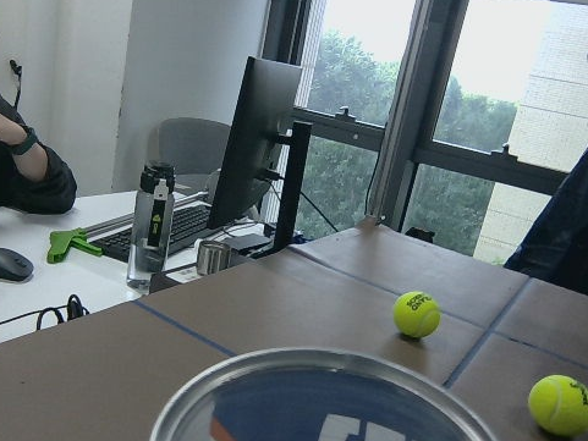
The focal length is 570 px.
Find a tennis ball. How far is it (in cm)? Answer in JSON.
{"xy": [562, 407], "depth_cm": 62.5}
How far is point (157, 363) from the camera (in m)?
0.641
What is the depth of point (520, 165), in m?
2.606
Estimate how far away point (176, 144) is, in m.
2.529
